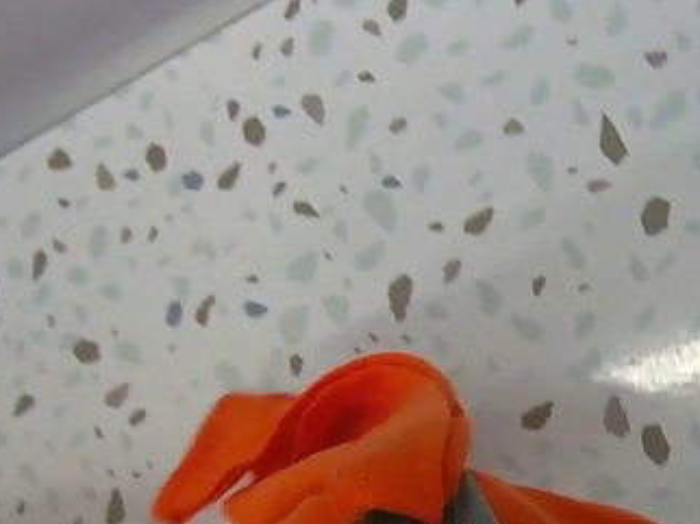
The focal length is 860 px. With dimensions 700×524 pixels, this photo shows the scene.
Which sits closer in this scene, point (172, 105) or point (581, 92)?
point (581, 92)

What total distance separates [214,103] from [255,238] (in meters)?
0.09

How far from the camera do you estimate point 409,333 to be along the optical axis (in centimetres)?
46.4

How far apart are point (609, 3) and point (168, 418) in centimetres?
34.1

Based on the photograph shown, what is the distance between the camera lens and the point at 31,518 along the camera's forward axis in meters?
0.56

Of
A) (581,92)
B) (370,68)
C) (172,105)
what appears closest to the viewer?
(581,92)

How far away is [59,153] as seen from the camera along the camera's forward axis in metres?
0.59

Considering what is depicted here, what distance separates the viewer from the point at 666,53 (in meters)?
0.43

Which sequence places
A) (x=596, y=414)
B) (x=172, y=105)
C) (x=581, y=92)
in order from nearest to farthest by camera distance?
(x=596, y=414), (x=581, y=92), (x=172, y=105)

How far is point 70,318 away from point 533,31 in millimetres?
335

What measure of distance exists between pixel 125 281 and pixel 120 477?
0.12 metres

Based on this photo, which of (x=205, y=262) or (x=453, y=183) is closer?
(x=453, y=183)

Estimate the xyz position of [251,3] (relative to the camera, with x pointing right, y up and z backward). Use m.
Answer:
(-0.057, 0.152, -0.542)

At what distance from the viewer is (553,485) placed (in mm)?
415

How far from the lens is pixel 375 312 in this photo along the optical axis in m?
0.47

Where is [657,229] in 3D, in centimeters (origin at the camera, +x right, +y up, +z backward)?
(15.2, 1.6, -41.4)

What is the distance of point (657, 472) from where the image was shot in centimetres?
39.5

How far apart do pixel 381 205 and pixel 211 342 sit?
0.433ft

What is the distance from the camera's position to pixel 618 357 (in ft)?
1.35

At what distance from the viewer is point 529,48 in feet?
1.51

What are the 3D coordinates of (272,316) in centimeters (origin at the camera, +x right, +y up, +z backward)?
(-4.4, -3.2, -50.3)

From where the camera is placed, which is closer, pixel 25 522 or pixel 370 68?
pixel 370 68

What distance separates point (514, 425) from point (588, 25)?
0.685ft
